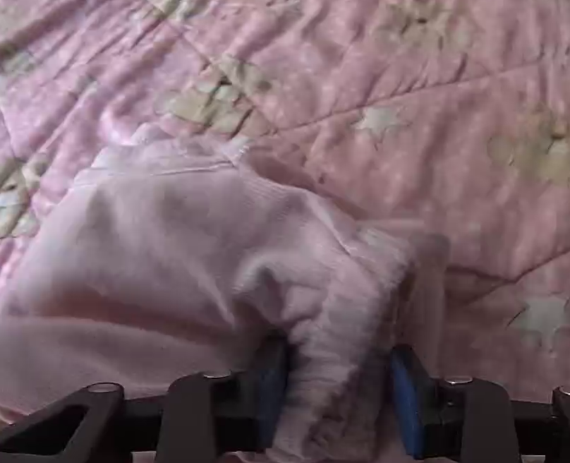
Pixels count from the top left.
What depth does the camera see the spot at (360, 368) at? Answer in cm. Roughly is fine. 13
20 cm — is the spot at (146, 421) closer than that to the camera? yes
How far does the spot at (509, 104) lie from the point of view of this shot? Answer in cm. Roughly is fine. 25
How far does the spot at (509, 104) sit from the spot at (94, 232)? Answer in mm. 211
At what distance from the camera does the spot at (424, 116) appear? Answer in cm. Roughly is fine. 24
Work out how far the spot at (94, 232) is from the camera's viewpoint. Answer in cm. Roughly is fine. 14
